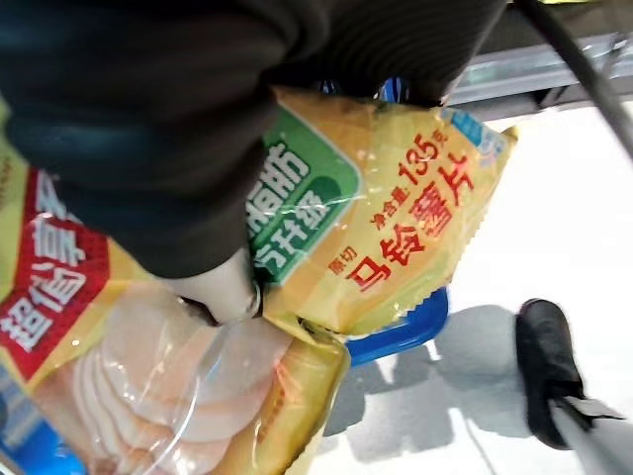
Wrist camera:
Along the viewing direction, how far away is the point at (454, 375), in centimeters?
About 52.9 centimeters.
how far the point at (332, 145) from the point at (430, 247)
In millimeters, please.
About 41 millimeters.
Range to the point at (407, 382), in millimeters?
About 538 millimeters.
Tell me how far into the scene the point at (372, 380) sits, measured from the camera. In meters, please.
About 0.548 meters.
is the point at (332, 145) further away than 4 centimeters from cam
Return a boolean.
True
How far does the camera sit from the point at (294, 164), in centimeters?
About 7.9 centimeters.
